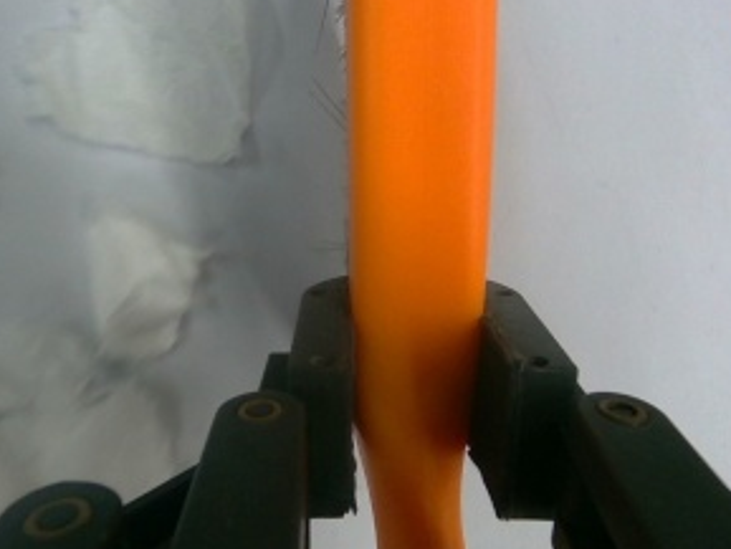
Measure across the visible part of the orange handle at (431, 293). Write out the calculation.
Real size ≈ 2.1 cm
Edge pixels: (352, 293), (481, 293)
Apparent size = 481 − 352 = 129 px
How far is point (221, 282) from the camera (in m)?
0.149
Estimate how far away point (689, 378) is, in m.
0.211
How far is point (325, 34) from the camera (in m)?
0.158
